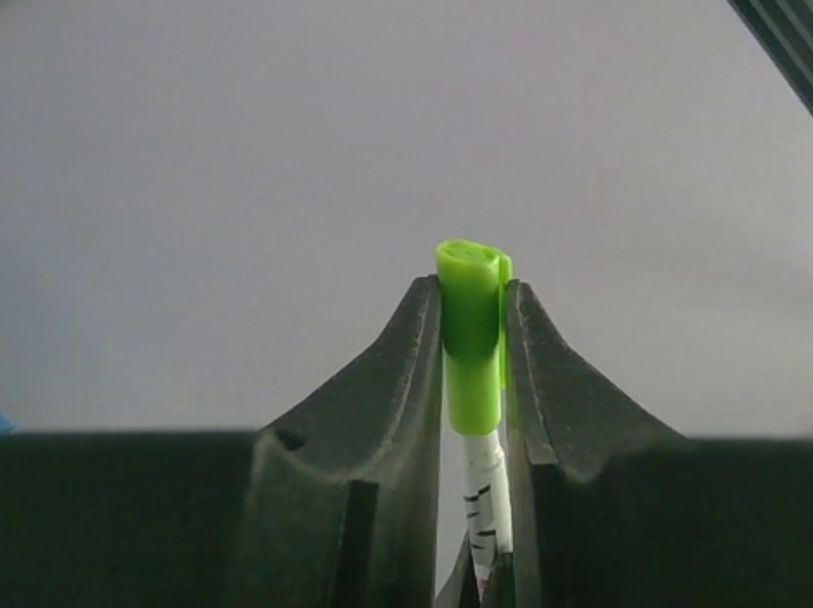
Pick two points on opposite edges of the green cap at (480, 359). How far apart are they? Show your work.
True size ≈ 4.0 cm
Edges: (472, 242), (486, 433)
Apparent size = √((486 - 472)² + (433 - 242)²) = 192 px
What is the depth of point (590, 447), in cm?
7.1
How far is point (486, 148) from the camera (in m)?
0.855
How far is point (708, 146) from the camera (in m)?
0.867
